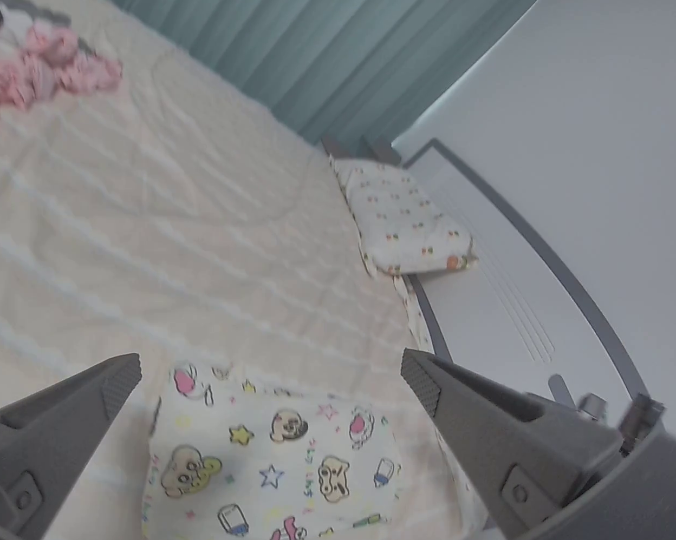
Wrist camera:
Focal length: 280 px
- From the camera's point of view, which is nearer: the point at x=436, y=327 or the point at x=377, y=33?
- the point at x=436, y=327
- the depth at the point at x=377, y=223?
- 94.3 centimeters
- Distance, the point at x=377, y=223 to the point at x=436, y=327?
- 40.1 centimeters
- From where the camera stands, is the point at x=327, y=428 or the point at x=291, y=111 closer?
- the point at x=327, y=428
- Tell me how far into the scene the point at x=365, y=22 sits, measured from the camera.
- 109.9 centimeters
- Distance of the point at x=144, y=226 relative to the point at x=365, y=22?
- 148.0 centimeters
